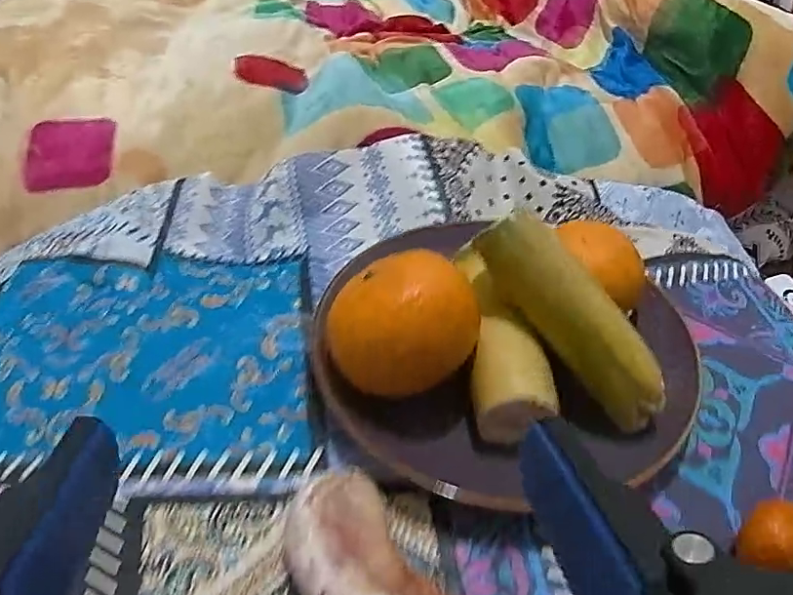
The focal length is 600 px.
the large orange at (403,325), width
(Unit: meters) Roughly 0.064 meters.
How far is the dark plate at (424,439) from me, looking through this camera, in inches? Roughly 9.7 inches.
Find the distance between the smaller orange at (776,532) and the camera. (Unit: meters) The camera is 0.171 meters from the smaller orange at (776,532).
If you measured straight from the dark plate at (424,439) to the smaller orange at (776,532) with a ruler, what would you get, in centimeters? Straight line: 16.2 centimeters.
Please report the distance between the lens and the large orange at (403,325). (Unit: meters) The large orange at (403,325) sits about 0.233 meters away.
